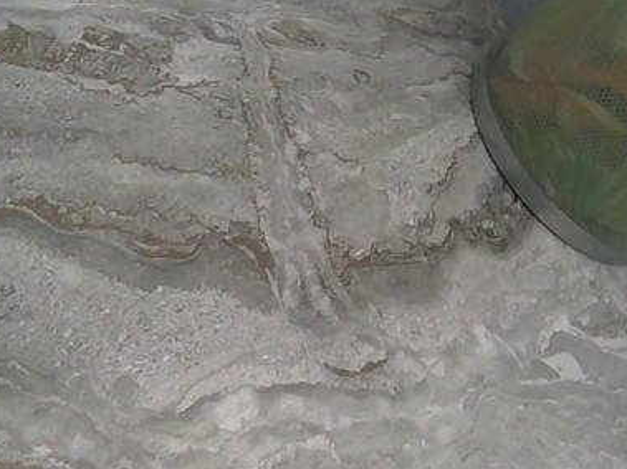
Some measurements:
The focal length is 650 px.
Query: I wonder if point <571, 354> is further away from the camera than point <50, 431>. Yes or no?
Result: Yes
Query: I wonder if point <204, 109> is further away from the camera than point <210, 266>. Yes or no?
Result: Yes
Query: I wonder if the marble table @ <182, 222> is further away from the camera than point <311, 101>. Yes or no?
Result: No
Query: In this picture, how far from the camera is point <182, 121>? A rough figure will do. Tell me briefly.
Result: About 35 centimetres from the camera.
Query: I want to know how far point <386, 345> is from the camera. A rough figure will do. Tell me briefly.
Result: Somewhere near 34 centimetres.
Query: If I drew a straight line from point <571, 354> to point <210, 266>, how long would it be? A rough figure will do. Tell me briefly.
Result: Straight line: 25 centimetres.
